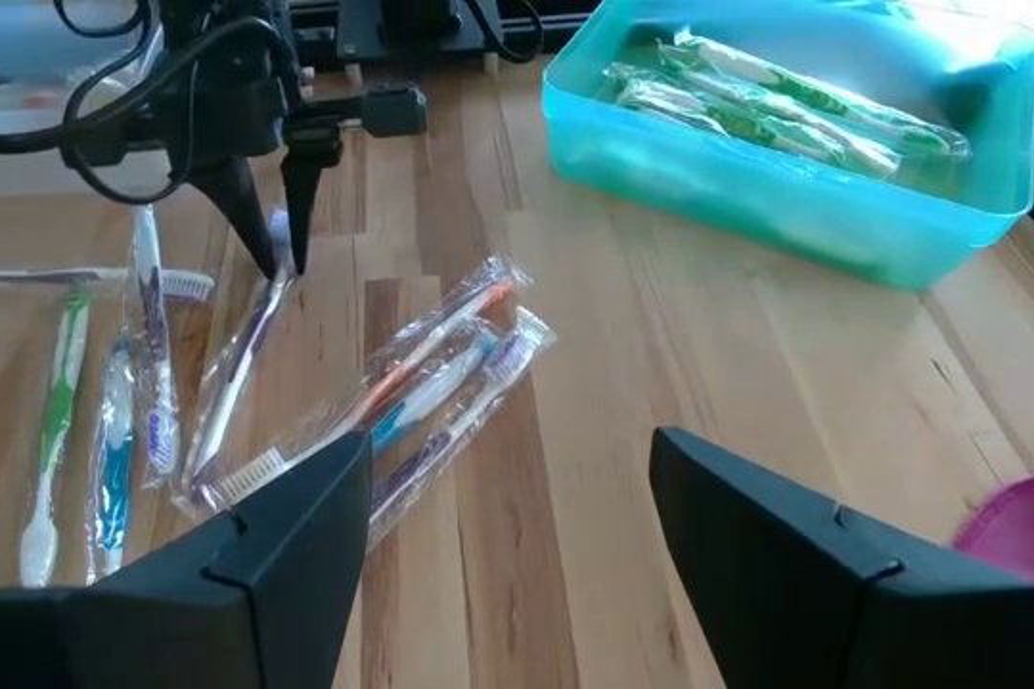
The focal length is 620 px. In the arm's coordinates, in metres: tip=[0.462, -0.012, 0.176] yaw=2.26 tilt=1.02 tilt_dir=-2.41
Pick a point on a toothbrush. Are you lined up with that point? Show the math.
Toothbrush: at (37, 548)
Spot straight below the gripper: (524, 659)
Error right in the image ≈ -0.209 m
Error up in the image ≈ 0.042 m
Image right, in the arm's axes = (cos(yaw), sin(yaw)) = (cos(2.26), sin(2.26)) = (-0.636, 0.772)
Image up, in the arm's axes = (-sin(yaw), cos(yaw)) = (-0.772, -0.636)
Move = error right × image right + error up × image up = -0.209 × (-0.636, 0.772) + 0.042 × (-0.772, -0.636) = (0.100, -0.188) m
Goal = tip + move = (0.462, -0.012) + (0.100, -0.188) = (0.562, -0.200) m
Distance to move = √(0.100² + (-0.188)²) = 0.213 m
Lined up (within 0.02 m)? 0.213 ≥ 0.02, so no
